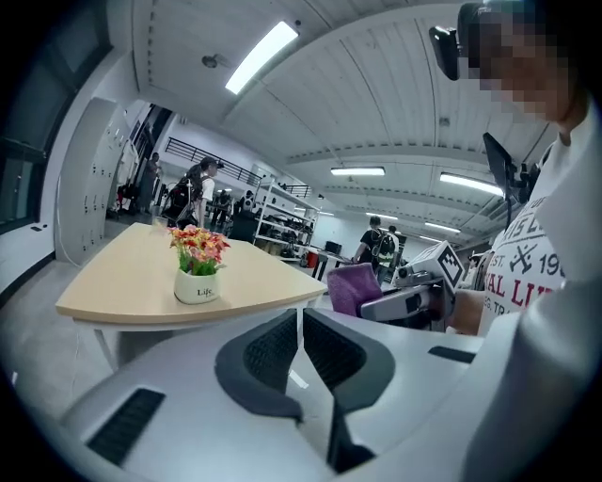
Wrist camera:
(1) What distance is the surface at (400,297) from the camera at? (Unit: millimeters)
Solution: around 144 millimeters
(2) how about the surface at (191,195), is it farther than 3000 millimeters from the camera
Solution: no
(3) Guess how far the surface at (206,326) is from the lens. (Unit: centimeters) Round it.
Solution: around 33 centimeters
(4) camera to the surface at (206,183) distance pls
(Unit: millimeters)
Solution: around 1332 millimeters
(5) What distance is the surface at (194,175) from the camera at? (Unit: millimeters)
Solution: around 1256 millimeters
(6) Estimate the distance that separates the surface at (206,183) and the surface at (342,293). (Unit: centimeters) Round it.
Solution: around 174 centimeters
